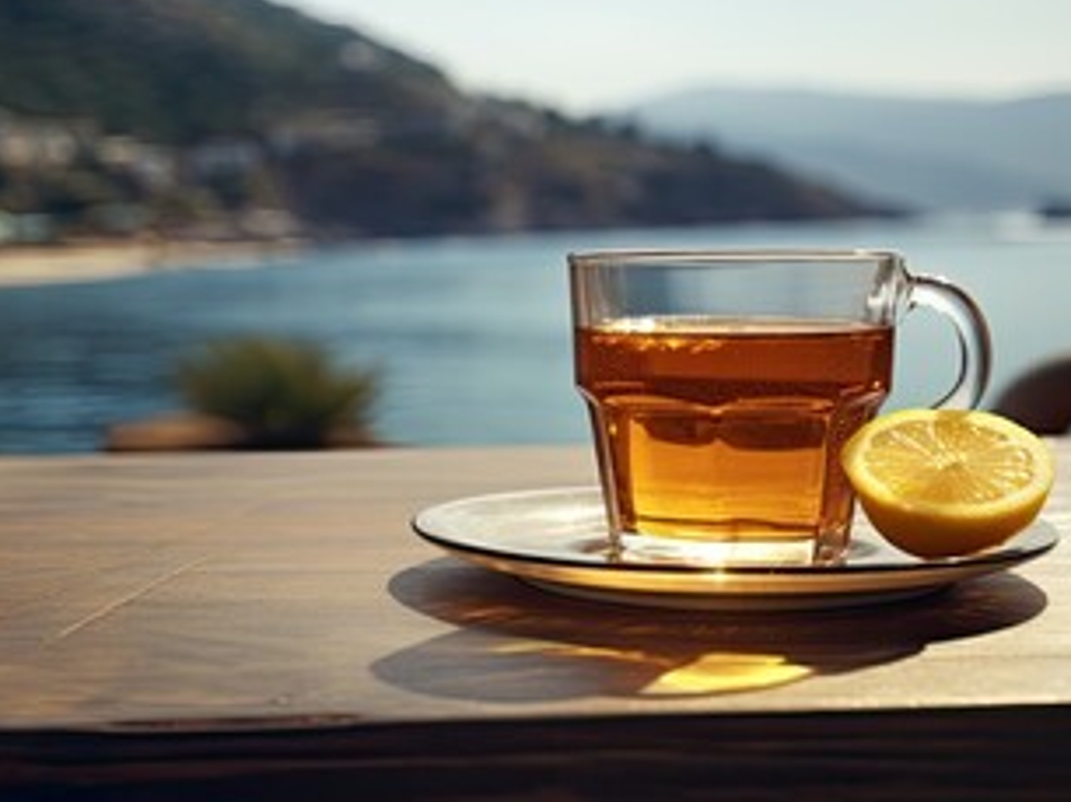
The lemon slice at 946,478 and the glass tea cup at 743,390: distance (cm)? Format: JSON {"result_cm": 6.3}
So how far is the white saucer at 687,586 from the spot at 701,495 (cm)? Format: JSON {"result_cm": 10.6}
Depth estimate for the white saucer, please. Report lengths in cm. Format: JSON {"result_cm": 66.0}
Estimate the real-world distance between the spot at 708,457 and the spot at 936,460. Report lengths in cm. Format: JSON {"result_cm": 6.1}
